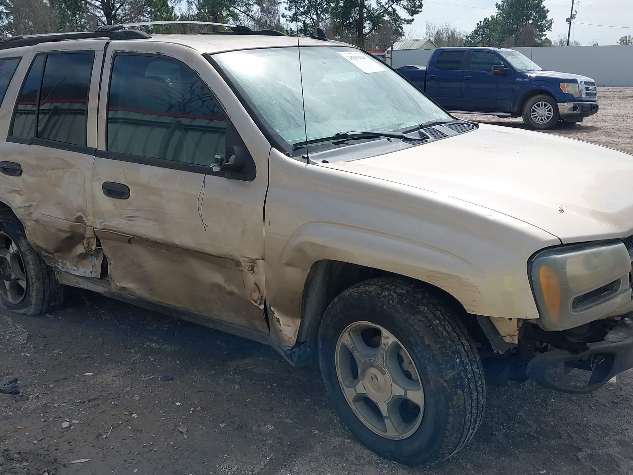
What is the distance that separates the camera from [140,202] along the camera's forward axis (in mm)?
3734

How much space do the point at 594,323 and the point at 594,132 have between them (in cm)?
1330

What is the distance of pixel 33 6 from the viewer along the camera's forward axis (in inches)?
1912

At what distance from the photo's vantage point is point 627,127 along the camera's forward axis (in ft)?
53.0

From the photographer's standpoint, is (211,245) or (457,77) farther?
(457,77)

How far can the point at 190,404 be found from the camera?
370cm

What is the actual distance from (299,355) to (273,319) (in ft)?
0.71

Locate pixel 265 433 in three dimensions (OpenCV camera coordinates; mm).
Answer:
(-254, 970, 3401)

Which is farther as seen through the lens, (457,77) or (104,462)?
(457,77)

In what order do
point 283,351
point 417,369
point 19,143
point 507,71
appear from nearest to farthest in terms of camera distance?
point 417,369
point 283,351
point 19,143
point 507,71

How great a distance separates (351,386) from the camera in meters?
3.20

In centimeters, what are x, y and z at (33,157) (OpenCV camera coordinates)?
(-181, -51, 438)

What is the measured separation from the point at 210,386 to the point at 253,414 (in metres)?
0.43

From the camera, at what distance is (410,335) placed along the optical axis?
9.32 feet

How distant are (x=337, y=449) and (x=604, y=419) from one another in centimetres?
138

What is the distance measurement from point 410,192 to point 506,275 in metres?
0.53

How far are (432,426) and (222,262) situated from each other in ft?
4.30

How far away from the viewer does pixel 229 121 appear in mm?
3378

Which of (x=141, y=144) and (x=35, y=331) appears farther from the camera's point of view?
(x=35, y=331)

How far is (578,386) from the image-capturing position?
2.92m

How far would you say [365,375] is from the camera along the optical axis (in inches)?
123

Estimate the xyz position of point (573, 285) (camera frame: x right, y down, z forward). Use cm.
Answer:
(97, 18, 257)

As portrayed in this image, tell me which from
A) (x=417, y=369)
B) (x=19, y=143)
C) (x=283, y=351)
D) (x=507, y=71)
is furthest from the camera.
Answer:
(x=507, y=71)
